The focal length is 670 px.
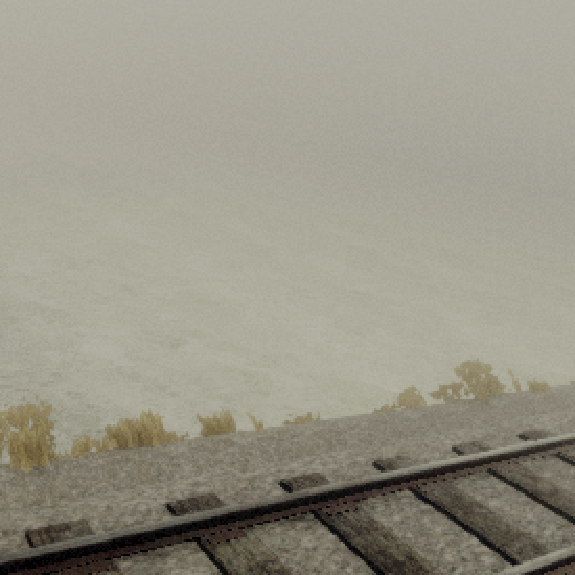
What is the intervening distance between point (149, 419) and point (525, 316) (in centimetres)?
1750

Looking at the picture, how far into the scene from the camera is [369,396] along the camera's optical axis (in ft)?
43.4

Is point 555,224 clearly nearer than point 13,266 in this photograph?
No

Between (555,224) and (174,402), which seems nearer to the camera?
(174,402)

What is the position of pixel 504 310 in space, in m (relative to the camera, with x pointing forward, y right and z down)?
(23.32, 6.71, 0.75)

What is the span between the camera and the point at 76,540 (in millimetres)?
5157

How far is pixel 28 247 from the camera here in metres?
17.4

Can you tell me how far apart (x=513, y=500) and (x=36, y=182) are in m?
24.0

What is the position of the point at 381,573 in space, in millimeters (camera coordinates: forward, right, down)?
(6160, 778, 2534)

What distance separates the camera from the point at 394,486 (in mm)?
7620

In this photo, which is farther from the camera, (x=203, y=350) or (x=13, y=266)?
(x=13, y=266)

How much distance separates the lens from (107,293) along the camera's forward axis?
15.2 m

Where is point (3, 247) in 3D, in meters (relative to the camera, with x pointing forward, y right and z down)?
(16.87, -7.64, -1.08)

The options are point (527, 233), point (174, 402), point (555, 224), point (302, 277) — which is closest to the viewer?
point (174, 402)

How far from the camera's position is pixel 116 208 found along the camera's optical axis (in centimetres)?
2547

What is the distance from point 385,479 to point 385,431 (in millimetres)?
2080

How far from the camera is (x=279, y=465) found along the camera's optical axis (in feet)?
25.5

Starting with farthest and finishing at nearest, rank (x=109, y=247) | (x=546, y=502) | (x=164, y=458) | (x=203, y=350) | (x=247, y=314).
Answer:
(x=109, y=247)
(x=247, y=314)
(x=203, y=350)
(x=546, y=502)
(x=164, y=458)
